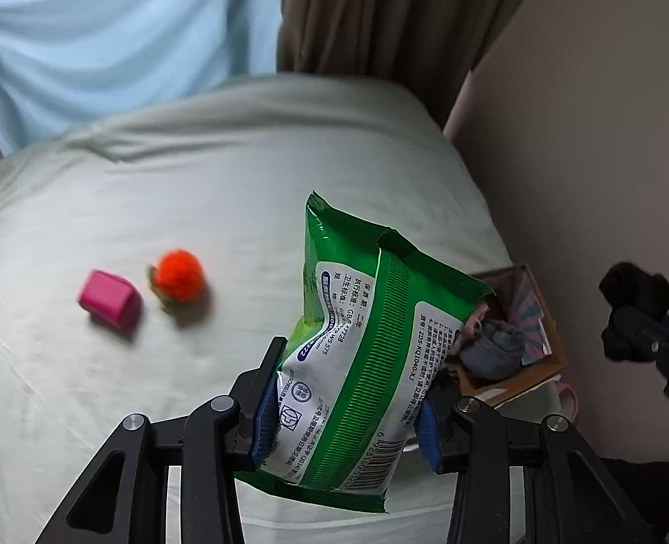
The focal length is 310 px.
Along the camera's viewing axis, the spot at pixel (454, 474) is 0.339 meters out.
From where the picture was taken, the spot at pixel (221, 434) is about 0.070 meters away.
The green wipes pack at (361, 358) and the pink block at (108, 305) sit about 0.439 meters from each other.
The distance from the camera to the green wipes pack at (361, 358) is 0.087 meters.
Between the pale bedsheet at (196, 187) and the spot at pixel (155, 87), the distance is 0.502 meters.
